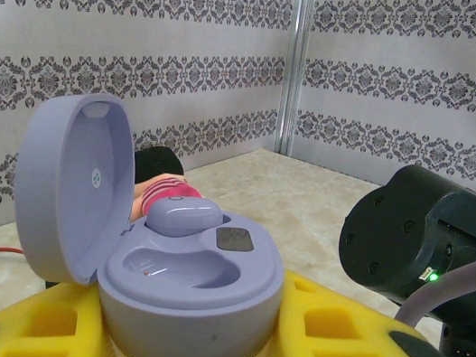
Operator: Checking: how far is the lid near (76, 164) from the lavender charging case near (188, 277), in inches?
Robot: about 1.5 inches
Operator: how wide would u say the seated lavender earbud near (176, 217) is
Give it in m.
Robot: about 0.011 meters
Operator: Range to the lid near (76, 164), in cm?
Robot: about 8.5 centimeters
